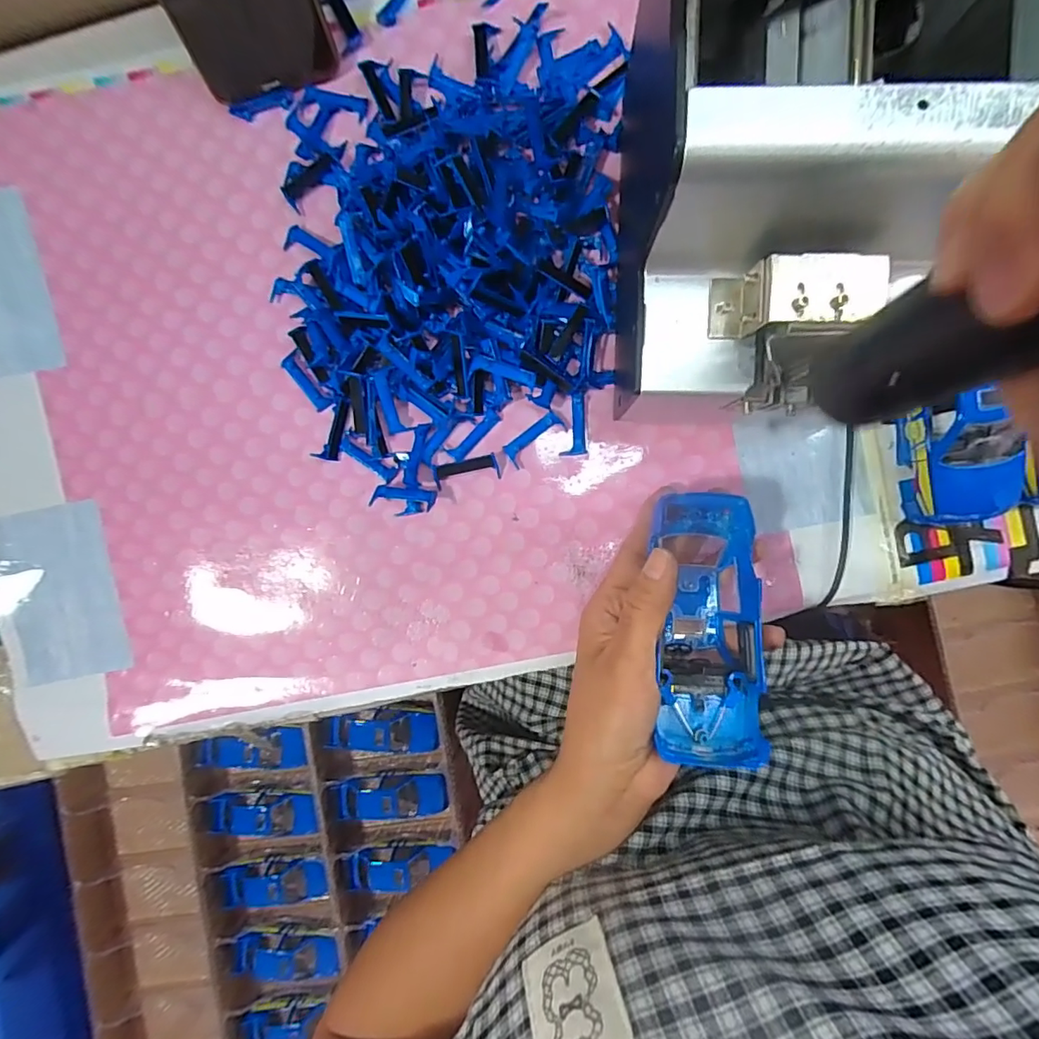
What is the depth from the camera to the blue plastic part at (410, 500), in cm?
30.5
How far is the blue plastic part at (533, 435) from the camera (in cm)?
30.2
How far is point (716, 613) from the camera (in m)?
0.25
